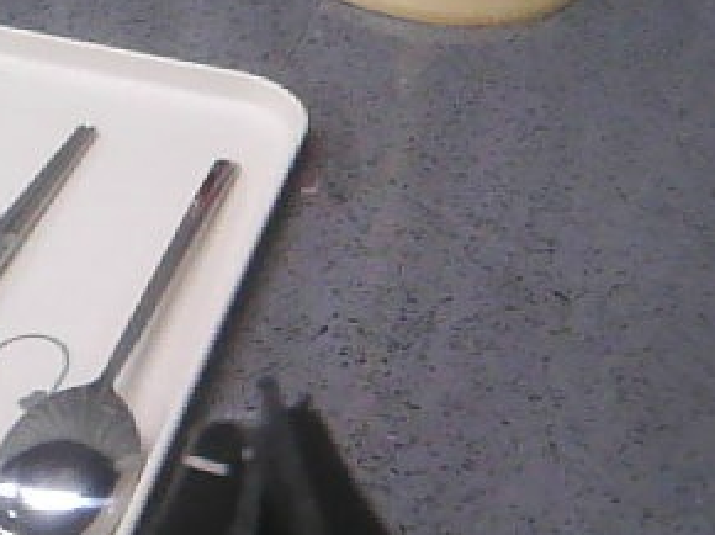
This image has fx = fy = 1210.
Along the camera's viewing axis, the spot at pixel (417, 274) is 408 millimeters out.
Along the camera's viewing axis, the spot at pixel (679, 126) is 513 millimeters out.
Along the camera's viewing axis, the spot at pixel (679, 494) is 345 millimeters out.
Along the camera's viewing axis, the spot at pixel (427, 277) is 407 millimeters out.
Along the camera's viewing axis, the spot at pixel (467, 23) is 568 millimeters out.
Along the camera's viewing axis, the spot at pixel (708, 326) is 406 millimeters out.
